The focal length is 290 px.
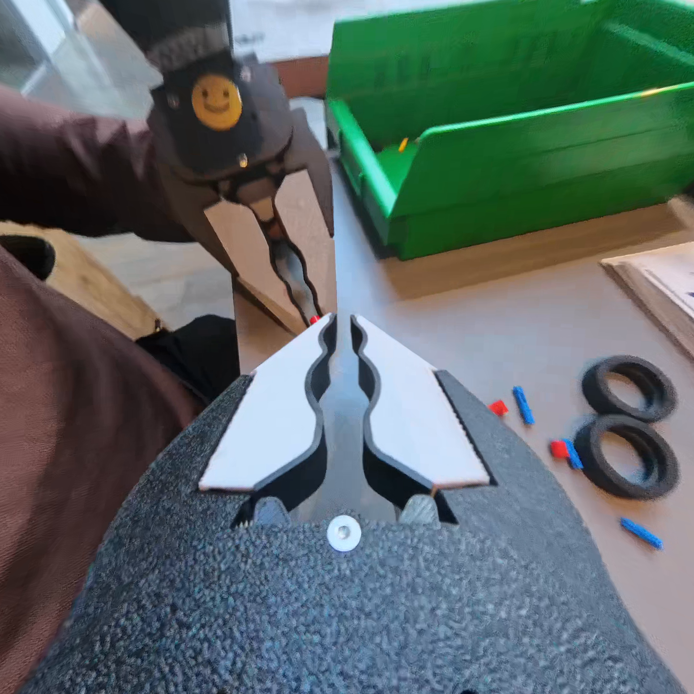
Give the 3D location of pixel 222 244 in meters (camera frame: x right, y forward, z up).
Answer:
(-0.073, 0.170, 0.060)

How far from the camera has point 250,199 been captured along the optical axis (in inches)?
7.33

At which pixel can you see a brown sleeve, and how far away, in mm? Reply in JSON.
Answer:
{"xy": [75, 169], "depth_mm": 243}

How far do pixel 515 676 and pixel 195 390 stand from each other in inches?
12.50

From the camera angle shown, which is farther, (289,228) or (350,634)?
(289,228)

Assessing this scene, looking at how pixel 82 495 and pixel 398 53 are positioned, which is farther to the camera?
pixel 398 53

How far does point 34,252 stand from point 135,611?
447mm

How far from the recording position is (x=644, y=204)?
0.26 metres

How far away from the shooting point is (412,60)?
28.5 centimetres

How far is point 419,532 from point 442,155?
18.8 centimetres

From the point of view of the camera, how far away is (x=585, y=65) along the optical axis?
1.025ft

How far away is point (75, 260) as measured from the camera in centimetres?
56.6

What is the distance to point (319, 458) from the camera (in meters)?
0.07

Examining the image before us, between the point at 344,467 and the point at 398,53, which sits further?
the point at 398,53

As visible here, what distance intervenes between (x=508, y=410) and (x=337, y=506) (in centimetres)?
11.8

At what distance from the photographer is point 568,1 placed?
0.912ft

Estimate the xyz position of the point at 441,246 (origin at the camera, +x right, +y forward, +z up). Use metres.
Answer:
(0.079, 0.244, 0.084)

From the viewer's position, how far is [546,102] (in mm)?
343
